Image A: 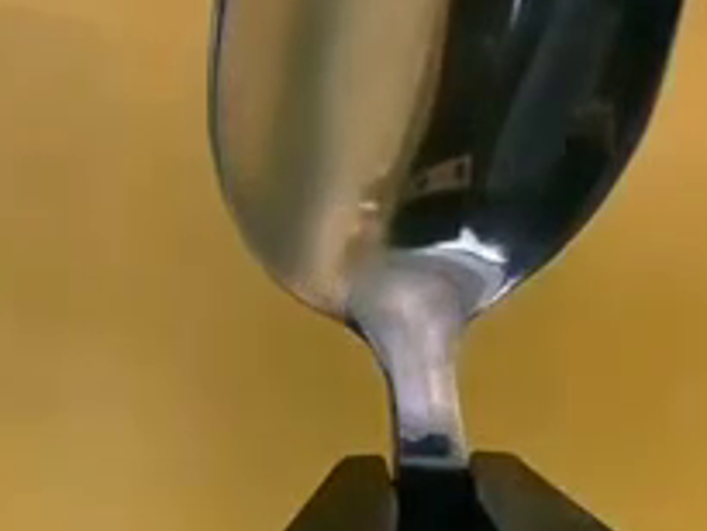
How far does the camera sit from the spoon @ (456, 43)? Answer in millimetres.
100 mm

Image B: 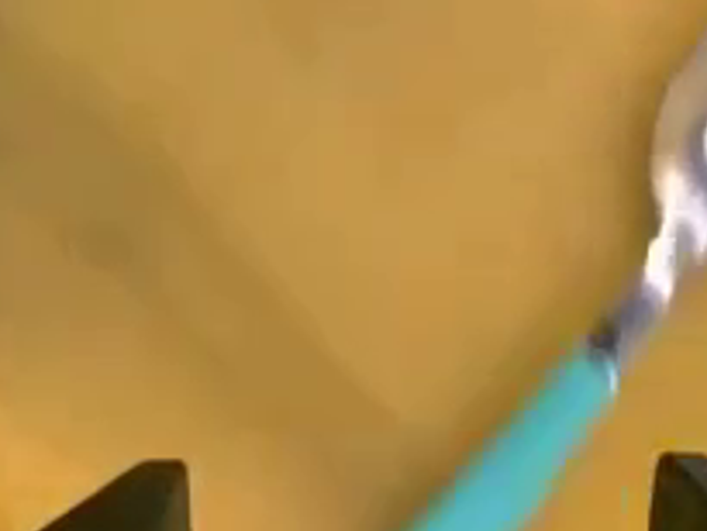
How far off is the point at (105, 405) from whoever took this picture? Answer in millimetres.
216 mm

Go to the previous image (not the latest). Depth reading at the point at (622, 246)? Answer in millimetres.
122 mm

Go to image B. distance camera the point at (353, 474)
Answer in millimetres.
217 mm

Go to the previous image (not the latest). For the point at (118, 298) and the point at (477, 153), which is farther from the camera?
The point at (118, 298)

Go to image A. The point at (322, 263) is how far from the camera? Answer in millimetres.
105 mm

